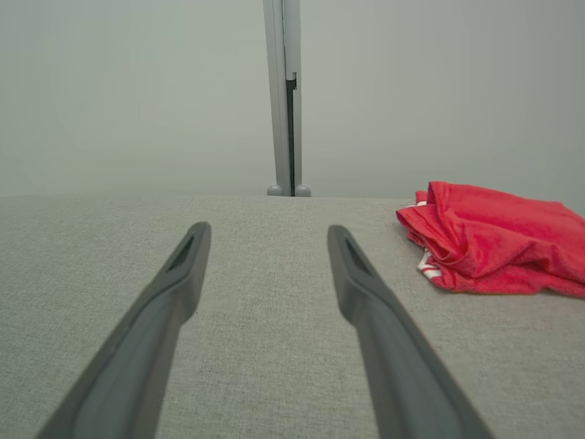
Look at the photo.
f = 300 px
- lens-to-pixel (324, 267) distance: 300 mm
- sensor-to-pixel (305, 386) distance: 202 mm
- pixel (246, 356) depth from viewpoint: 220 mm
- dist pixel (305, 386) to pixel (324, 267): 121 mm
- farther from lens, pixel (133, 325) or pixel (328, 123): pixel (328, 123)
